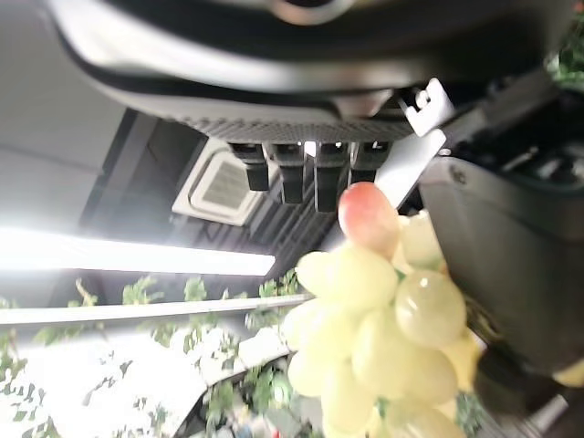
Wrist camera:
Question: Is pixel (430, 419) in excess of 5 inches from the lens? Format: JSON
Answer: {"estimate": false}

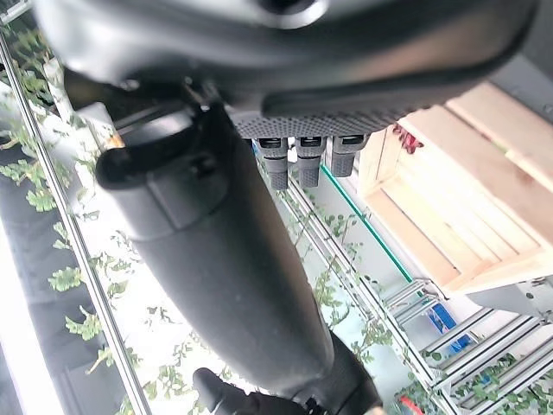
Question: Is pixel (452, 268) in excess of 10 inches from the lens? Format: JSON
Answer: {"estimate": true}

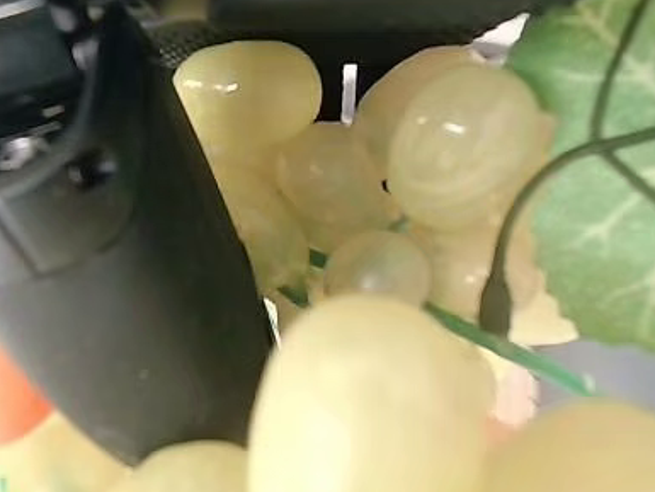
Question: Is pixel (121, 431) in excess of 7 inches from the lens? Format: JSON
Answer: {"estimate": false}

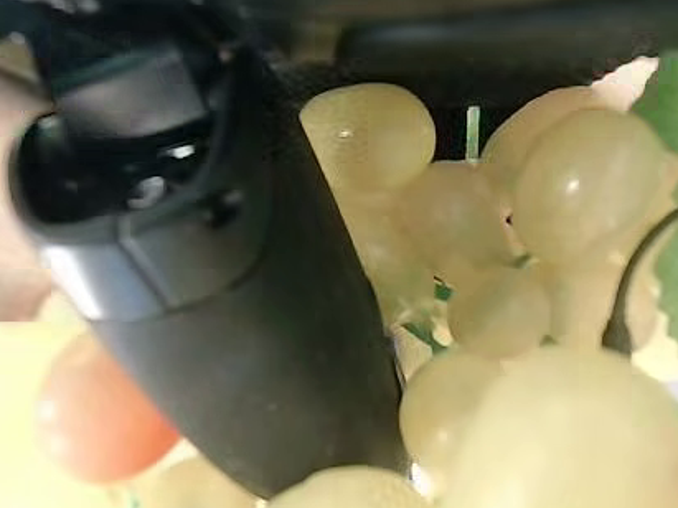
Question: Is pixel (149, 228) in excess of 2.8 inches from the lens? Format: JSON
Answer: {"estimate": false}

